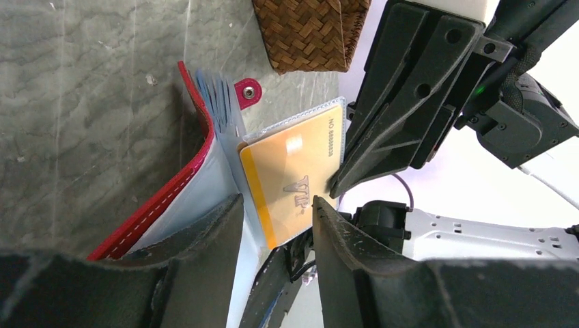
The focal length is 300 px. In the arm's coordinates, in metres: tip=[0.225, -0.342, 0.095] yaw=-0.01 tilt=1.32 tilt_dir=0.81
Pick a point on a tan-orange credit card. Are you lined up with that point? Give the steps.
Tan-orange credit card: at (293, 171)
Where the gripper would land if lowered straight down: (268, 199)
Gap right in the picture ≈ 0.004 m
Gap up in the picture ≈ 0.015 m
Picture right, in the arm's axes = (cos(yaw), sin(yaw)) = (cos(-0.01), sin(-0.01)) = (1.000, -0.010)
Picture up, in the arm's axes = (-sin(yaw), cos(yaw)) = (0.010, 1.000)
Move = gap right × picture right + gap up × picture up = 0.004 × (1.000, -0.010) + 0.015 × (0.010, 1.000) = (0.004, 0.015) m
New position = tip + move = (0.225, -0.342) + (0.004, 0.015) = (0.229, -0.327) m
Distance to move = √(0.004² + 0.015²) = 0.016 m
Lined up (within 0.02 m)? 0.016 < 0.02, so yes
